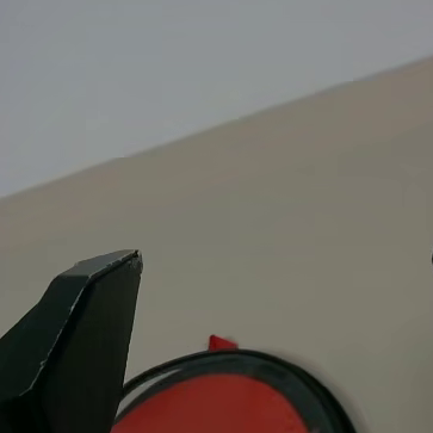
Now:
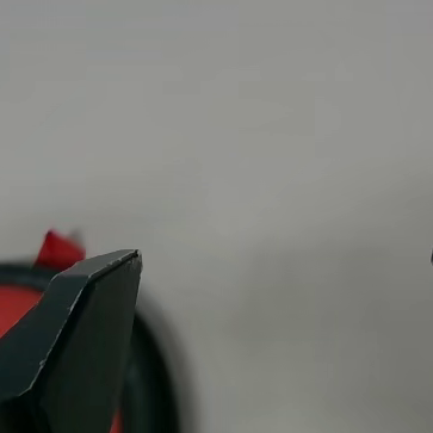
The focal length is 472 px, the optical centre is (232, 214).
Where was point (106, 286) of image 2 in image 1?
on the gripper
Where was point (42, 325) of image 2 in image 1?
on the gripper
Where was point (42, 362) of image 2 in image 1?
on the gripper
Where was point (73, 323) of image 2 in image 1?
on the gripper
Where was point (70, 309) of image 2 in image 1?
on the gripper
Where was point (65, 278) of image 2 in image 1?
on the gripper
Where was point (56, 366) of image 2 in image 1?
on the gripper
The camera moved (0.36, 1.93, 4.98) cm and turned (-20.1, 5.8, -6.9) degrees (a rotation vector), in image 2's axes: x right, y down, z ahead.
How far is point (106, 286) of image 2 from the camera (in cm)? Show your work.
In image 1: it moves with the camera, so can't triangulate
Estimated depth ≈ 8.0 cm
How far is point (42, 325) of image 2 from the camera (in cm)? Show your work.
In image 1: it moves with the camera, so can't triangulate
Estimated depth ≈ 6.6 cm
